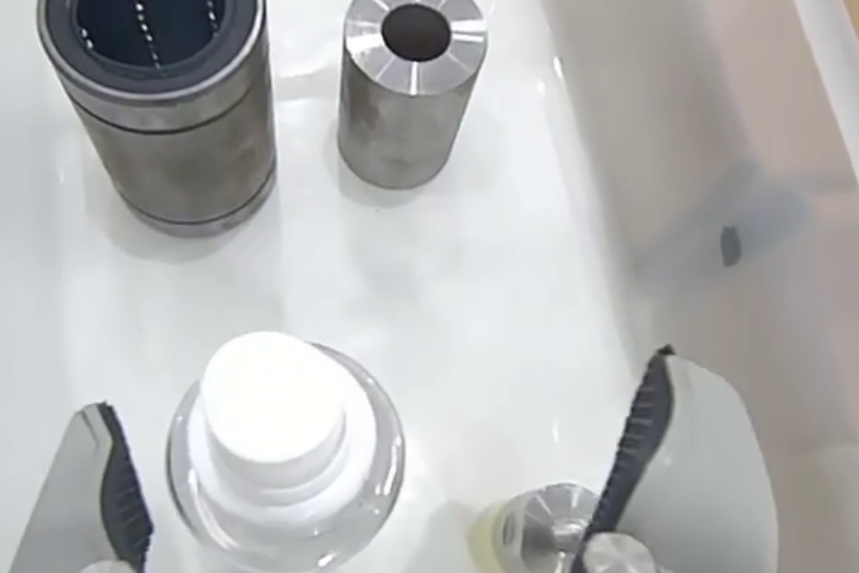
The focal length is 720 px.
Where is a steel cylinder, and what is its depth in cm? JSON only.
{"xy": [152, 21], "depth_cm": 18.7}
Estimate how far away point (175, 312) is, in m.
0.22
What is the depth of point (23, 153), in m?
0.22
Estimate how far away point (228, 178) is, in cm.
19.5
